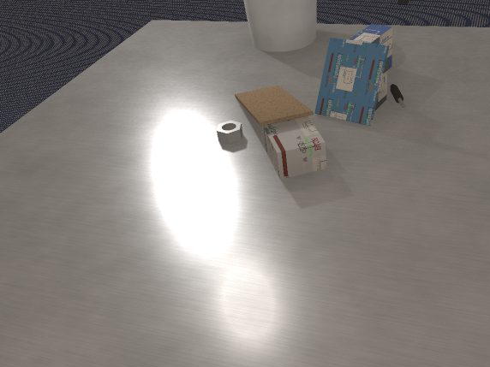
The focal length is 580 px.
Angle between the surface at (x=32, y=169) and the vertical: 90 degrees
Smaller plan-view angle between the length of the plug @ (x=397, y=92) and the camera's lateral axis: 89 degrees
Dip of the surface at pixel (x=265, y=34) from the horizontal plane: 85 degrees
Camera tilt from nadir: 56 degrees
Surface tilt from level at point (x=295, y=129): 0 degrees
